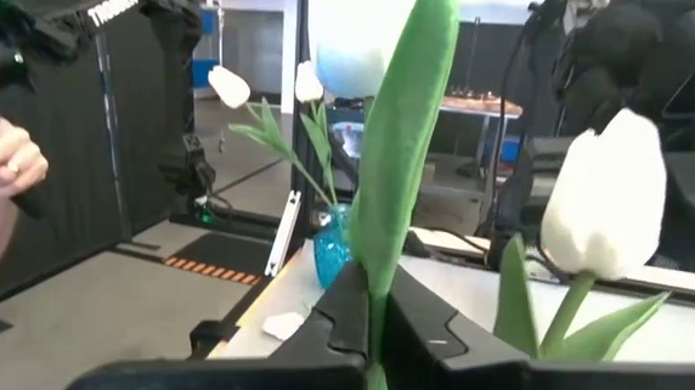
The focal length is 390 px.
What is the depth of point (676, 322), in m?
0.565
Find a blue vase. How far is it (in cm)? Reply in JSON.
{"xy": [331, 246], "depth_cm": 55.9}
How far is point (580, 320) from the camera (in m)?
0.551
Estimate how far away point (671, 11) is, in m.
0.226
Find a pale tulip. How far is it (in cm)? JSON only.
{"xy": [231, 86], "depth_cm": 43.3}
